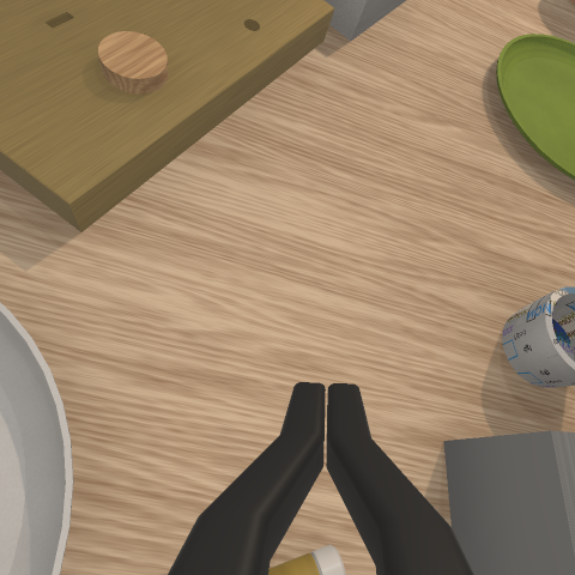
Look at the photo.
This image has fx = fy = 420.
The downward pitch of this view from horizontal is 64°.
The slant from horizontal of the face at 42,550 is 39°.
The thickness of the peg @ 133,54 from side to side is 2.7cm.
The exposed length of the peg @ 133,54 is 0.8cm.
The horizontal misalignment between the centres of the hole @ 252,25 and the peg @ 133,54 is 6.9cm.
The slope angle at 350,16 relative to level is 90°.
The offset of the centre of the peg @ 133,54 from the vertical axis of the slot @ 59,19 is 3.9cm.
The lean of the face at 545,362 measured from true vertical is 1°.
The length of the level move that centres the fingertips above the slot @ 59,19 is 19.7cm.
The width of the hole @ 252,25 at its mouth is 0.8cm.
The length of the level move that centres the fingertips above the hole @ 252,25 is 19.5cm.
